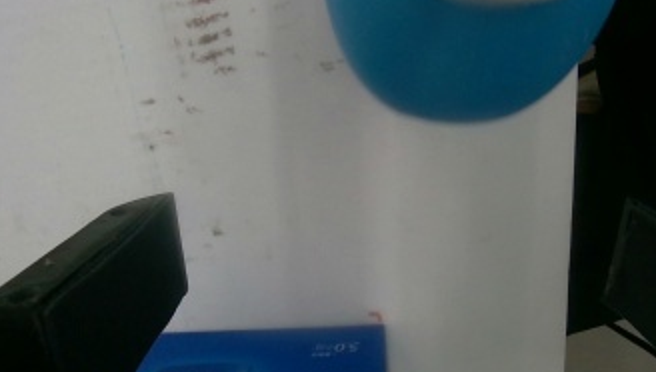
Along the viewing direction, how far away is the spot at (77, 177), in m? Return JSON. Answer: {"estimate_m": 0.329}
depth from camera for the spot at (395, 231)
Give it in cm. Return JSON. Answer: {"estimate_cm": 31.5}
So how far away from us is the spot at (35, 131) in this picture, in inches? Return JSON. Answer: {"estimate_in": 12.7}
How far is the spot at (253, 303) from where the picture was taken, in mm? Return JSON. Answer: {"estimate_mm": 342}
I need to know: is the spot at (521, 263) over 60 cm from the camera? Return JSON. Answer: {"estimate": false}
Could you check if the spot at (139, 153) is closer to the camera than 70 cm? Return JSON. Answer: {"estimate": true}
